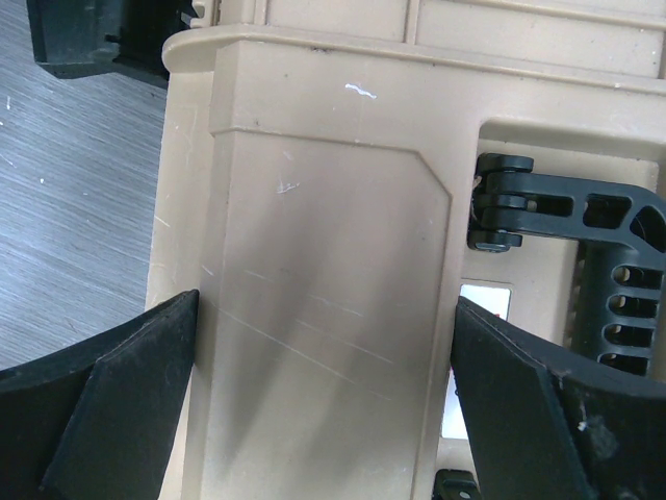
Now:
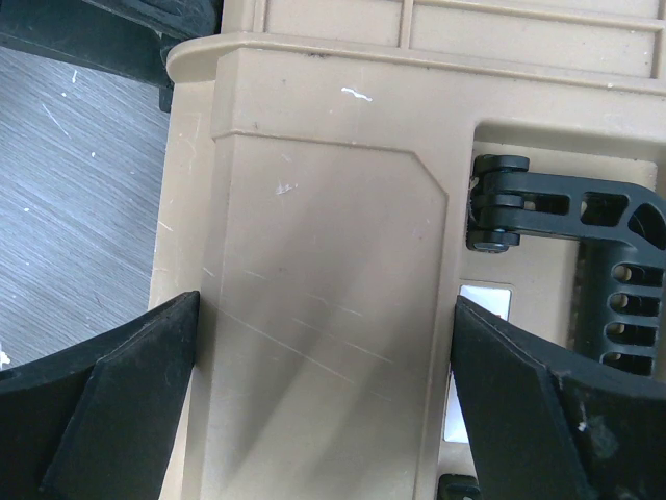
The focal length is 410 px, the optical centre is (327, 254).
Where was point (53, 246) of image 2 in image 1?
[15, 279]
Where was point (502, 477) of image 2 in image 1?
on the gripper
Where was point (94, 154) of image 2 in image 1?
[40, 181]
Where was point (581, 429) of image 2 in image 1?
on the gripper
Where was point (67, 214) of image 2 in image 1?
[23, 245]
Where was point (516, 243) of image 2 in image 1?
moved
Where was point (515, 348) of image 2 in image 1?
on the gripper
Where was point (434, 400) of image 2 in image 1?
moved
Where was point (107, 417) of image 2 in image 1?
on the gripper
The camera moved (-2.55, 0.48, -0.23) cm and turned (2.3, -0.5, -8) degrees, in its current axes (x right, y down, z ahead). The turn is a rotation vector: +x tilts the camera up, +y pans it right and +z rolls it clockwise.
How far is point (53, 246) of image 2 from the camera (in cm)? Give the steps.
Match in image 1: (15, 279)
Lens distortion: small
Without the rotation = (15, 279) rotated by (-2.3, 0.5, 8) degrees = (19, 252)
Parallax in x = 19 − 53 = -34 px
Pixels from centre = 19 − 327 = -308 px
Depth = (focal length × move right − pixels from centre × move ahead) ÷ parallax = (410 × (-2.55) − (-308) × (-0.23)) ÷ (-34) = (-1045.5 − 70.84) ÷ (-34) = -1116.34 ÷ (-34) = 32.8 cm
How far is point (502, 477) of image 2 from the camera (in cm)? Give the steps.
Match in image 1: it moves with the camera, so can't triangulate
Depth by eye ≈ 10.0 cm
